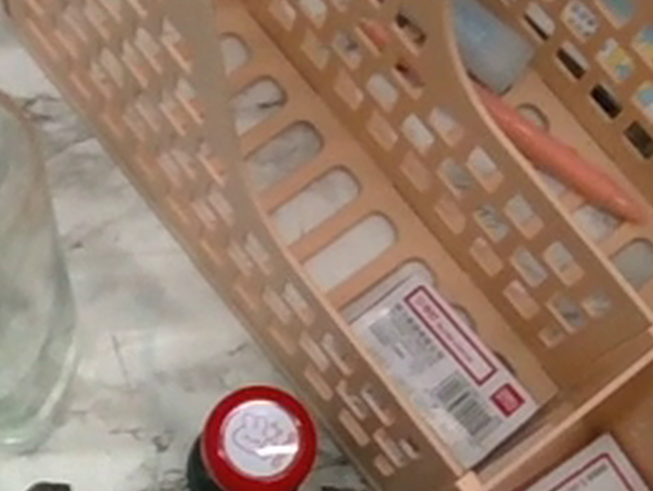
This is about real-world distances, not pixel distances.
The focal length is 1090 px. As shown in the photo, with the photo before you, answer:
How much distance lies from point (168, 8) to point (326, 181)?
159 millimetres

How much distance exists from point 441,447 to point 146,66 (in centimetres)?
14.6

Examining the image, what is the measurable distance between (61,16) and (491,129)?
0.152m

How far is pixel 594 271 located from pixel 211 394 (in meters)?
0.145

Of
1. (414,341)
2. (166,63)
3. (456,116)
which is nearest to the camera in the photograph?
(166,63)

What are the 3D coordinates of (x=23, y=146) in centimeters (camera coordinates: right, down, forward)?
(-6.5, -2.1, 23.1)

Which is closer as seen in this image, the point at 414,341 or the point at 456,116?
the point at 456,116

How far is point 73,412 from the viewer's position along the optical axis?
39.3 cm

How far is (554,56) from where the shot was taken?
17.73 inches

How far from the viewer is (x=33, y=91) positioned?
43.3cm

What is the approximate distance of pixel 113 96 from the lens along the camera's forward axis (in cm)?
39.0

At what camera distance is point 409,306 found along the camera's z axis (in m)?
0.412

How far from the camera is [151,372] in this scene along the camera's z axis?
1.323 ft

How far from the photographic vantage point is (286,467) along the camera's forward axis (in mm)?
324

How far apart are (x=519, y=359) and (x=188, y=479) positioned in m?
0.133

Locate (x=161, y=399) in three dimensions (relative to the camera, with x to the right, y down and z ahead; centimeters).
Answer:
(-6.2, 5.8, 40.0)

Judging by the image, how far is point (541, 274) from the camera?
0.396 m

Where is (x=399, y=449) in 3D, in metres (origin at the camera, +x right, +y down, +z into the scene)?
(0.023, 0.067, 0.354)

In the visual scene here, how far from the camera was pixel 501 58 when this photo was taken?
456 mm

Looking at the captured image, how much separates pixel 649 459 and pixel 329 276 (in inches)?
5.33

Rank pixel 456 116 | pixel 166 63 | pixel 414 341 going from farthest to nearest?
pixel 414 341, pixel 456 116, pixel 166 63
